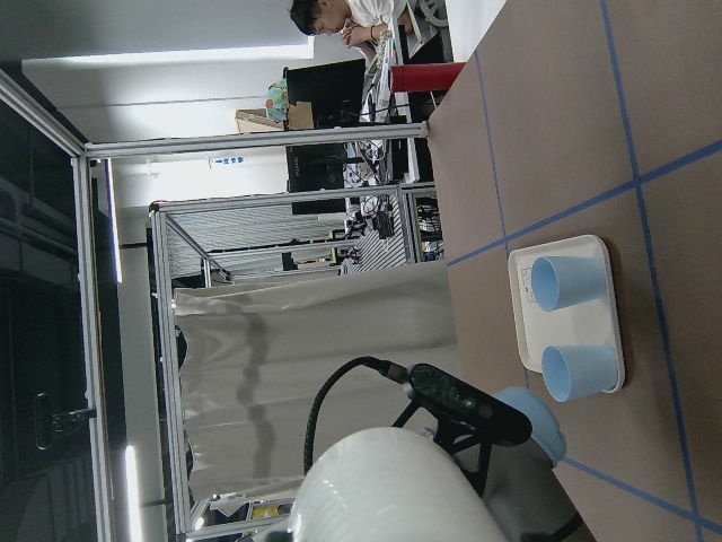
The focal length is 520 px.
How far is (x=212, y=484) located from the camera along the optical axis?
1837 millimetres

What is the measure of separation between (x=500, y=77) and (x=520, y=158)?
0.549 ft

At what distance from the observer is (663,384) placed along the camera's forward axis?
624 mm

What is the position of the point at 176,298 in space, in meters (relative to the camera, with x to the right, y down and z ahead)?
(-0.665, 0.105, 1.869)

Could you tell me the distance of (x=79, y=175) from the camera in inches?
51.26

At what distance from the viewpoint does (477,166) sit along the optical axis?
3.709 ft

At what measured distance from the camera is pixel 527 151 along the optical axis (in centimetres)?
89.8

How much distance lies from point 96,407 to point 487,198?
1.02 metres

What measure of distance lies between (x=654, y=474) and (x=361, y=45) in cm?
243.7

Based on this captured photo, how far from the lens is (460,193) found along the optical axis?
1.25m

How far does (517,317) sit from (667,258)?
0.41 meters

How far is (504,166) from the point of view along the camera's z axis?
1.00m

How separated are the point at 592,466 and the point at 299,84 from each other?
1.78 meters

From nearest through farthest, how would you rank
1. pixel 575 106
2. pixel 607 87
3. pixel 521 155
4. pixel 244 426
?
pixel 607 87, pixel 575 106, pixel 521 155, pixel 244 426

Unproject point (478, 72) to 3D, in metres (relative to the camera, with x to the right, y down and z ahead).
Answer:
(0.239, -0.403, 1.070)

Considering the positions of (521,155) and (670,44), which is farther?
(521,155)

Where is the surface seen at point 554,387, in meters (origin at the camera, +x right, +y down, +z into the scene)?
(0.263, 0.163, 0.716)

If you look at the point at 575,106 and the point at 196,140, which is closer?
the point at 575,106

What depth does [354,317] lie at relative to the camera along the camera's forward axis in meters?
1.93

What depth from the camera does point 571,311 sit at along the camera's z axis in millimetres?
806

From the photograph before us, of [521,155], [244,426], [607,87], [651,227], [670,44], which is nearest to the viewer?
[670,44]

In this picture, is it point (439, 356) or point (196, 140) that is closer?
point (196, 140)

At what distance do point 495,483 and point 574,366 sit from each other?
0.930ft
